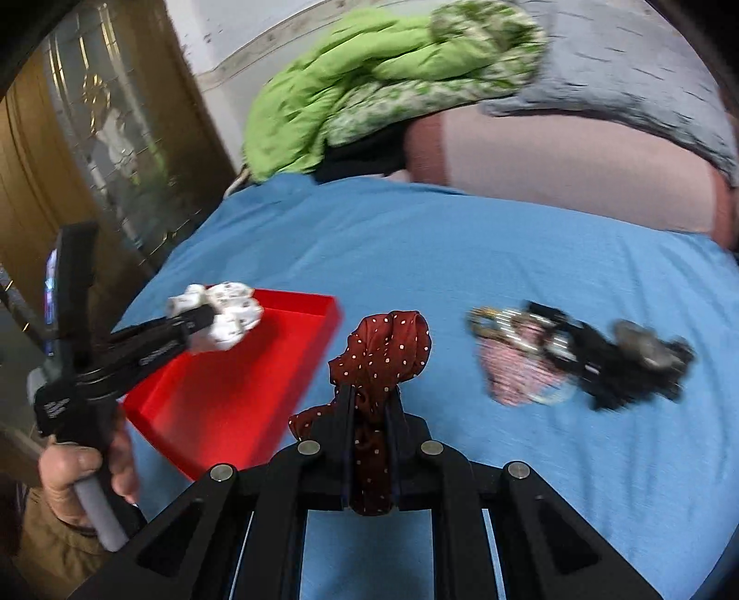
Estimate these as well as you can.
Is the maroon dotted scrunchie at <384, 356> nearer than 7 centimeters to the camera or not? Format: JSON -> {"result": false}
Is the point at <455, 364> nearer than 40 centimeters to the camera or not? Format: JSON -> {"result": true}
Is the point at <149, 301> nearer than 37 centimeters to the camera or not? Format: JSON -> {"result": false}
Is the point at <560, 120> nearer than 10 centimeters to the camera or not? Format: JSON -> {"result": false}
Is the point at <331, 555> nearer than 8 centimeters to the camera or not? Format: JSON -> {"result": false}
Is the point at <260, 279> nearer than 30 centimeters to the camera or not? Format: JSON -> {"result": false}
